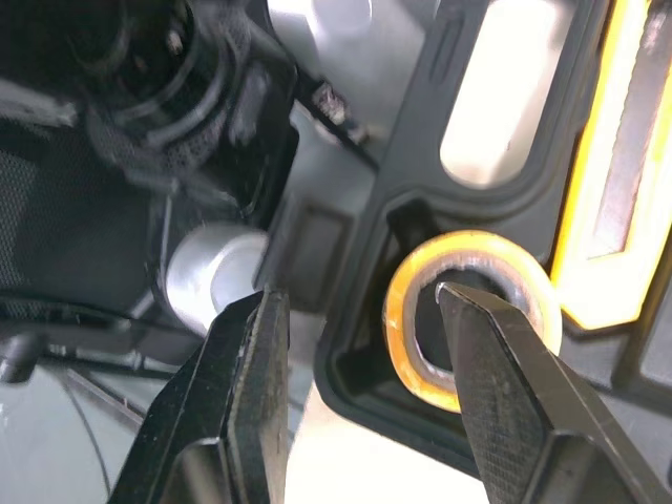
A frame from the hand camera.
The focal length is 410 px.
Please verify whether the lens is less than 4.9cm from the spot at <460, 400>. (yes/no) no
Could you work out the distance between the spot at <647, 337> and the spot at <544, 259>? 3.4cm
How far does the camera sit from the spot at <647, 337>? 11.1cm
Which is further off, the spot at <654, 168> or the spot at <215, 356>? the spot at <654, 168>
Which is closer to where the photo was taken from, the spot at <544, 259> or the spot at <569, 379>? the spot at <569, 379>
